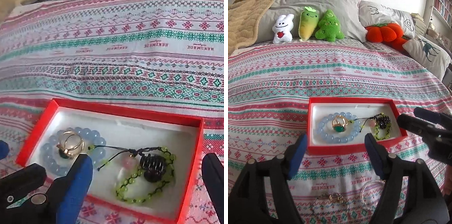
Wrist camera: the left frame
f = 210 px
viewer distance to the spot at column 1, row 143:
192 mm
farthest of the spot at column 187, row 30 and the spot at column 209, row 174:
the spot at column 187, row 30
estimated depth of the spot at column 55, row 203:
78 mm
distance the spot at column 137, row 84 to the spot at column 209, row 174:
186 mm
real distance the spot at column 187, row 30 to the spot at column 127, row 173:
250 mm
